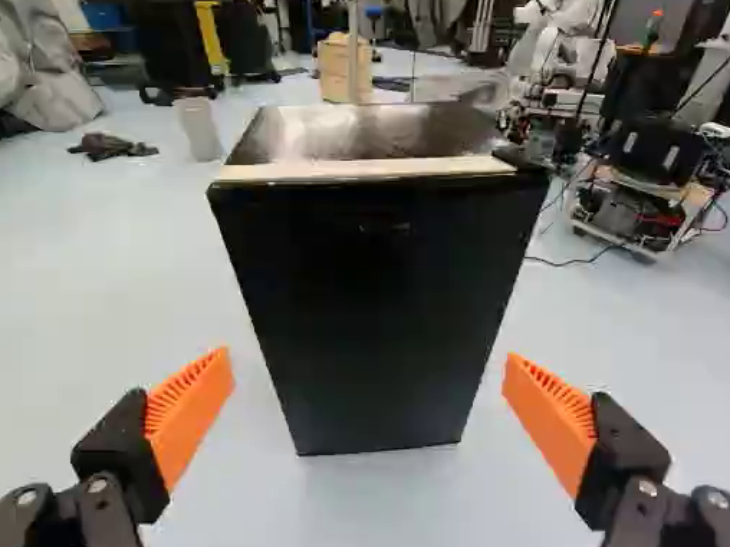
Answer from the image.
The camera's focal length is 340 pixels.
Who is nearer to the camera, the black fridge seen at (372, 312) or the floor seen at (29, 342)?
The black fridge.
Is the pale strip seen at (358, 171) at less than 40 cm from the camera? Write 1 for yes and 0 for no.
0
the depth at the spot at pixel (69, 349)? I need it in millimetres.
1267 mm.
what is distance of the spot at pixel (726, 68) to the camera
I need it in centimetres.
132.7 cm.
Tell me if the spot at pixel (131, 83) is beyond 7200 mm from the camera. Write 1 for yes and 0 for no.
0
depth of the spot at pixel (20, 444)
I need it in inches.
38.8 in.
